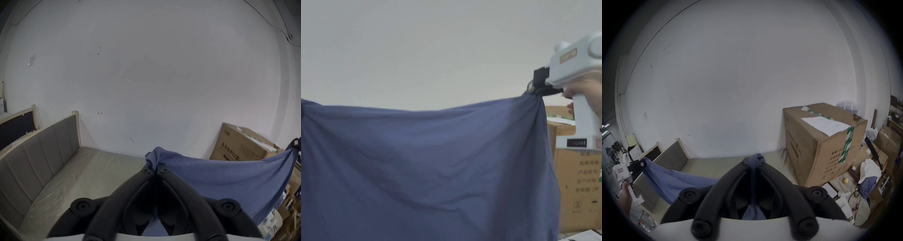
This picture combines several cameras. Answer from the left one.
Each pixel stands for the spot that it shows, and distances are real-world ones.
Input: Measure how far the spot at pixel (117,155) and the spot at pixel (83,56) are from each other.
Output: 40.9 inches
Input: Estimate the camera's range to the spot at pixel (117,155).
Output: 38.7 inches
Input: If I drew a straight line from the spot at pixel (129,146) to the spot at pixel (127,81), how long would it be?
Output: 24.4 inches
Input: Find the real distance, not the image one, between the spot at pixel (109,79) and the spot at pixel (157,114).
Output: 20.6 inches
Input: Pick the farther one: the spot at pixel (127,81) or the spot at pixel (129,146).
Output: The spot at pixel (129,146)
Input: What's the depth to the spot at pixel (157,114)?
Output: 36.1 inches
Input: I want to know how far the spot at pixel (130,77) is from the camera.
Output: 32.3 inches
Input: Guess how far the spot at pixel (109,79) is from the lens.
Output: 32.3 inches
